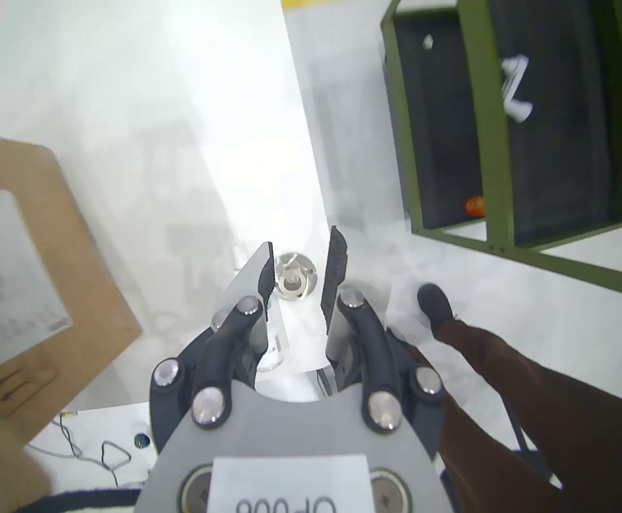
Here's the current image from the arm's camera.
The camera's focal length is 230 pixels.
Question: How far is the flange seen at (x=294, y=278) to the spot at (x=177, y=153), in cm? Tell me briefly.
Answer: Straight line: 18.0 centimeters.

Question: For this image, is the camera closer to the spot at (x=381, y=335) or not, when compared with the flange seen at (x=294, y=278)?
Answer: Yes

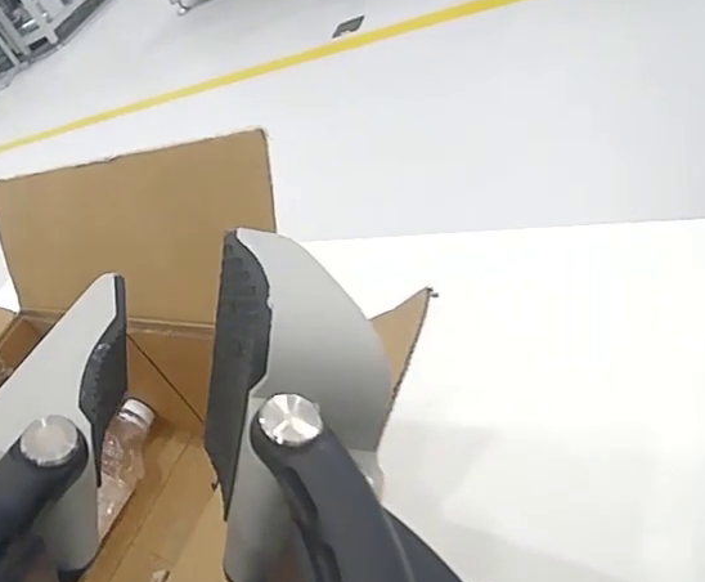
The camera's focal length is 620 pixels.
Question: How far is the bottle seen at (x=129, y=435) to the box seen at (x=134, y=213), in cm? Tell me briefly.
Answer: Straight line: 24.4 centimeters.

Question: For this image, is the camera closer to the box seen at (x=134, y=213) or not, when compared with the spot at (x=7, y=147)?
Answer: Yes

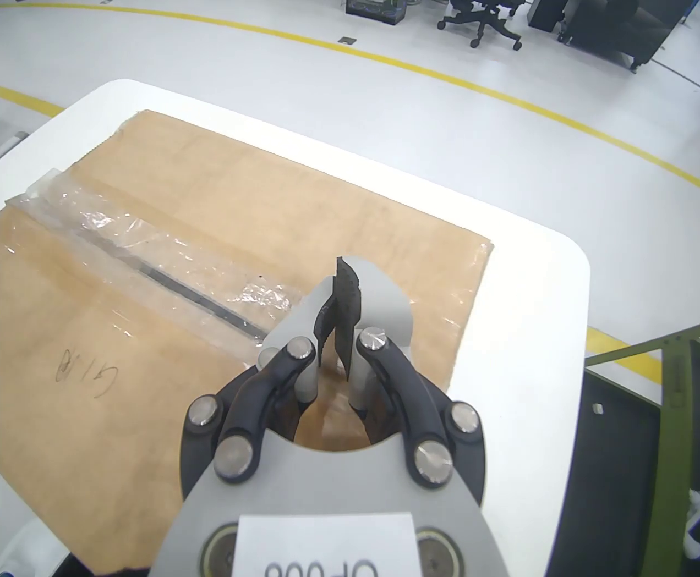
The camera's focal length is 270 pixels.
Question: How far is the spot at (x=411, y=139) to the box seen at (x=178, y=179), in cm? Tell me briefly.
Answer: Straight line: 146.2 centimeters.

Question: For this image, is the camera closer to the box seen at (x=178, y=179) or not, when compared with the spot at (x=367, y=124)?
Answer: Yes

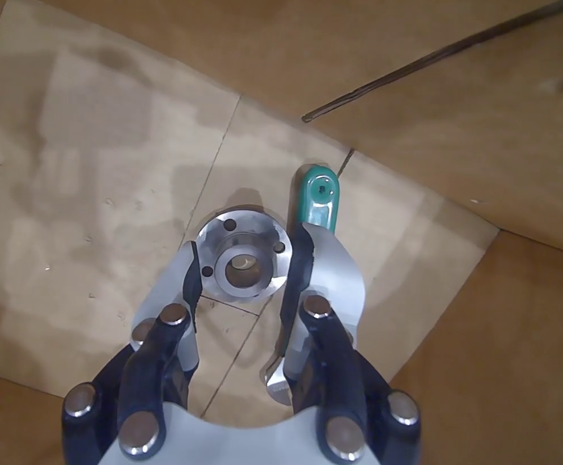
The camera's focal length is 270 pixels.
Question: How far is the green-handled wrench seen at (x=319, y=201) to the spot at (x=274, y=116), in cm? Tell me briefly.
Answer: Straight line: 4.8 centimeters.

